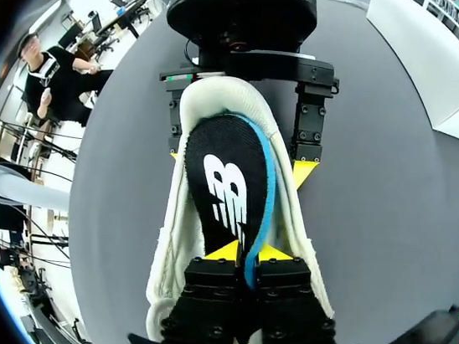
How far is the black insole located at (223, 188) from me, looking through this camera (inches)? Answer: About 4.0 in from the camera.
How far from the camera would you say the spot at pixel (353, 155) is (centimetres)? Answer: The depth is 15.9 cm.
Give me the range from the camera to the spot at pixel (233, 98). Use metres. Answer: Depth: 0.088 m.
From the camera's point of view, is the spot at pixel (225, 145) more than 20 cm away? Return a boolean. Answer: false
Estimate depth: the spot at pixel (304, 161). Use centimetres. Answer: Close to 12.5 cm.
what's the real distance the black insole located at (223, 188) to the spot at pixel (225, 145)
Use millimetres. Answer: My estimate is 24 mm.
